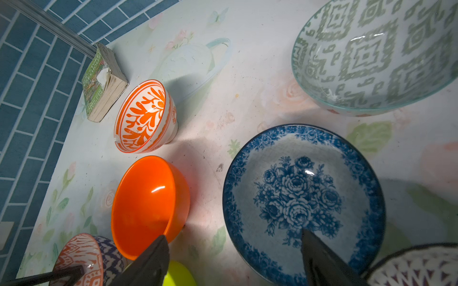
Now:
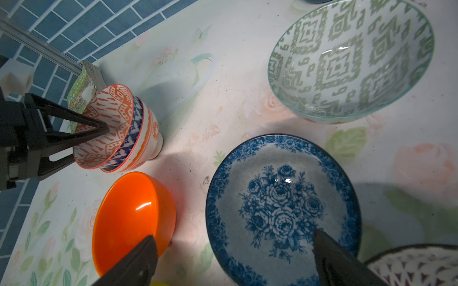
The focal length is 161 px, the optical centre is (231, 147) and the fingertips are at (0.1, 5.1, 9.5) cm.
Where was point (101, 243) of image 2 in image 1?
[119, 223]
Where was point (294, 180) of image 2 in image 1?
[311, 172]
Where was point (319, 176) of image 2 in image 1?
[340, 170]
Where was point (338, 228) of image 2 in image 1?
[357, 222]
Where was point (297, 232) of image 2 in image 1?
[312, 223]
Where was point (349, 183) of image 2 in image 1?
[374, 177]
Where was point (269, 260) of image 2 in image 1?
[283, 248]
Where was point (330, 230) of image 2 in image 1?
[348, 223]
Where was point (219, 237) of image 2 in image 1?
[235, 222]
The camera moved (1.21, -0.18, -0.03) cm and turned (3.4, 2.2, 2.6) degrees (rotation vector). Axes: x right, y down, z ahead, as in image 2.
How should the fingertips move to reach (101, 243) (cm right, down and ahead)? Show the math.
In image 1: (119, 223)
Lens distortion: small
Corrected for the turn = (119, 223) rotated by (-3.4, -2.2, -2.6) degrees = (110, 243)
Shift in x = 110 - 101 = 9 px, too small to triangulate
Depth by eye ≈ 20.2 cm
Right of the camera ≈ -16.3 cm
Down from the camera ≈ 11.2 cm
Offset = (right, down, depth) - fingertips = (-16.3, 11.2, 20.2) - (0.1, 5.1, 9.5) = (-16.4, 6.1, 10.7) cm
Between the fingers? no
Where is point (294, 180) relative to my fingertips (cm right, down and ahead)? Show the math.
In image 1: (311, 172)
Lens distortion: small, but non-square pixels can throw off triangulation
Depth by eye ≈ 16.4 cm
Right of the camera ≈ 6.4 cm
Down from the camera ≈ 3.0 cm
Offset = (right, down, depth) - fingertips = (6.4, 3.0, 16.4) - (0.1, 5.1, 9.5) = (6.3, -2.1, 6.9) cm
Between the fingers? no
